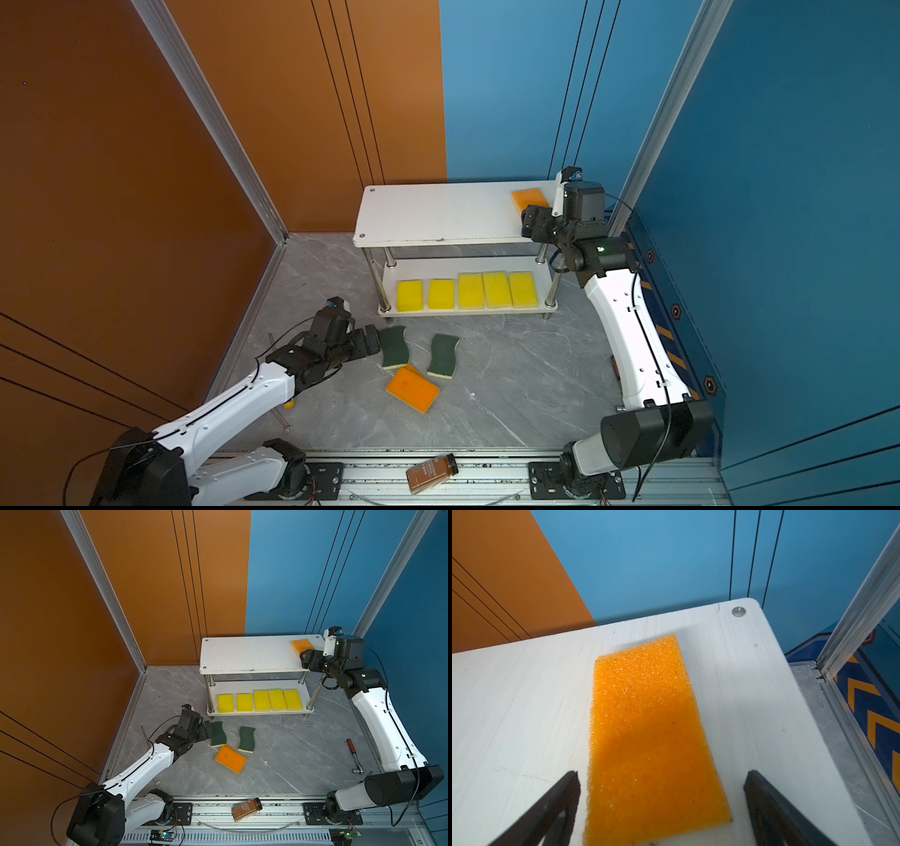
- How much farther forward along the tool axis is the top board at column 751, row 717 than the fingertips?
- 33 mm
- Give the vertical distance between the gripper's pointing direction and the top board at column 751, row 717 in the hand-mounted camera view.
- up by 10 mm
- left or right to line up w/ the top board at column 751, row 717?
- right
